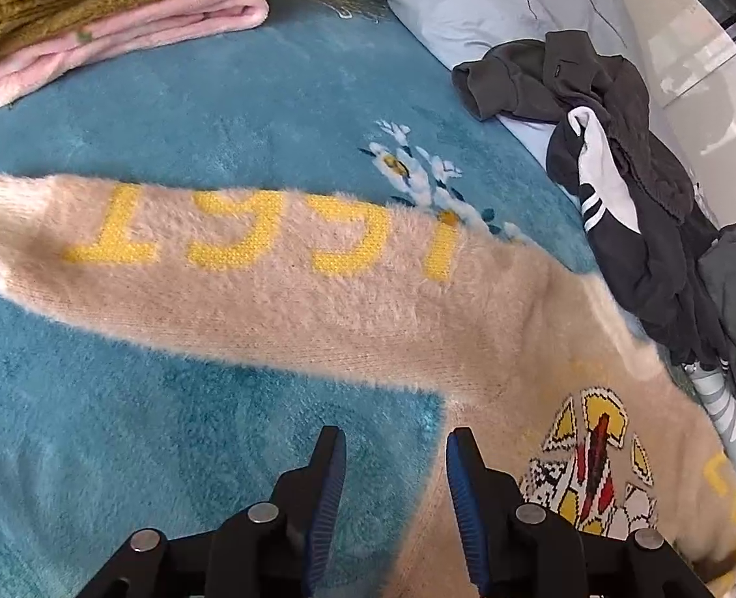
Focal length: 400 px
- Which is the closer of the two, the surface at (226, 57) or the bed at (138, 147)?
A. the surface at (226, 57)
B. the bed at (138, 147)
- B
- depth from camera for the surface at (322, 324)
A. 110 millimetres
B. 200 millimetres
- B
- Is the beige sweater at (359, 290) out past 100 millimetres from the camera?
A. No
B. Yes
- B
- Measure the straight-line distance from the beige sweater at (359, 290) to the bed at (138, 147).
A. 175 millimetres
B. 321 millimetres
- A
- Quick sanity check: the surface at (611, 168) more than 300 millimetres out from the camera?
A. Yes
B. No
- A
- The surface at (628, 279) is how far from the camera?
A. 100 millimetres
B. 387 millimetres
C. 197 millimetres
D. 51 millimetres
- B
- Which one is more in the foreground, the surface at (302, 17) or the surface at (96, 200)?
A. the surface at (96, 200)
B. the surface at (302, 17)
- A
